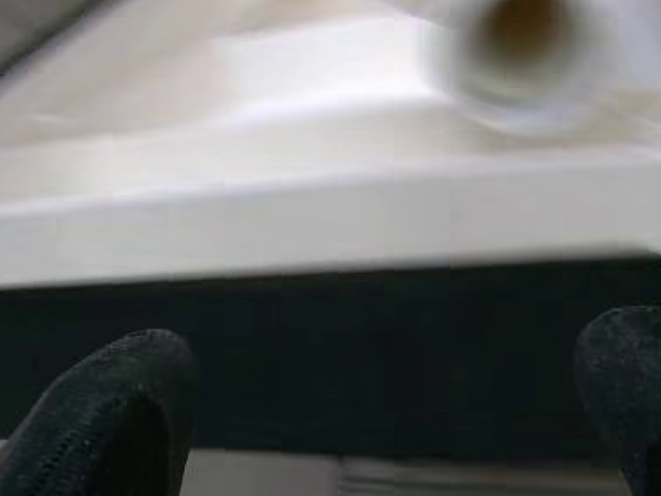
### What's the depth of the spot at [148, 482] in this frame? (in centimetres)
7.9cm

### I'd like to know the distance between the spot at [153, 435] and the spot at [174, 389]. (in centimetres)
0.8cm

### Please compute the straight-line distance between the spot at [614, 396] and the spot at [94, 475]. (in centimetres)
6.2cm

### Is the distance from the camera to the spot at [94, 475] smaller than the distance from the camera to the spot at [614, 396]?
Yes

### Give me the depth of the spot at [178, 382]. (in centimetres)
8.9cm

### Please give distance of the spot at [106, 423] from the spot at [148, 482]. (in centimetres)
1.1cm

### At what distance from the camera does the spot at [153, 435] appear? (in centimetres)
8.1cm

### Taking 15cm as the threshold, is the spot at [174, 389] beyond it from the camera?
No

